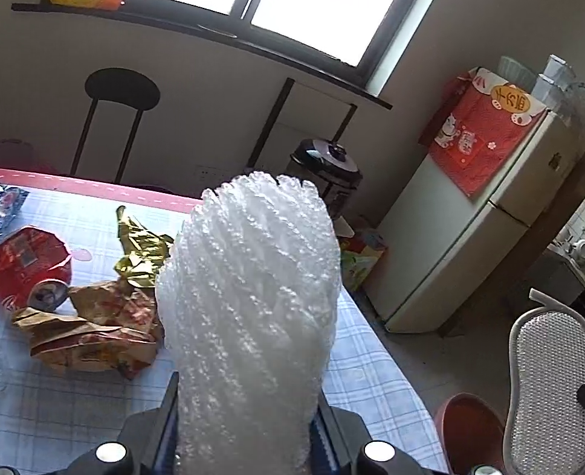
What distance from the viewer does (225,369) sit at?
79 mm

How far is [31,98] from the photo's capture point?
98.4 centimetres

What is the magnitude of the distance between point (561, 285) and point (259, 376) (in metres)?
3.48

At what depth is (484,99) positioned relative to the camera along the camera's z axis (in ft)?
4.84

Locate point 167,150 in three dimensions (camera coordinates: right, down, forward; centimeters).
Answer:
(-48.3, -35.6, 139.1)

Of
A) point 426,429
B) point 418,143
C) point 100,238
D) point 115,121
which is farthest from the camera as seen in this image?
point 418,143

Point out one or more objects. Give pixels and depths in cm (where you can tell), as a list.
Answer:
- white foam net sleeve [252, 328]
- crushed red can [32, 267]: 33.3 cm

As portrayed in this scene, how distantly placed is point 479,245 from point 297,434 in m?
1.75

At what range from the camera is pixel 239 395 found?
7.7 cm

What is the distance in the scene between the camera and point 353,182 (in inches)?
53.51

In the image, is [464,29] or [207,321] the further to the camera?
[464,29]

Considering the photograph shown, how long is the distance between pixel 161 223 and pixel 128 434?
0.50m

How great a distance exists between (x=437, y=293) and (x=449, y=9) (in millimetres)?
1385

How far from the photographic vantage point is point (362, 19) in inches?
58.91

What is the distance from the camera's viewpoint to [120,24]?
3.226 ft

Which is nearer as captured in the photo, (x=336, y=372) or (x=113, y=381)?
(x=113, y=381)

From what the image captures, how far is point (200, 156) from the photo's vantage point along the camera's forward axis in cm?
147.2

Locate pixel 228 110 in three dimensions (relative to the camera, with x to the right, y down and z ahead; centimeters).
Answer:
(-23.7, -50.2, 138.6)
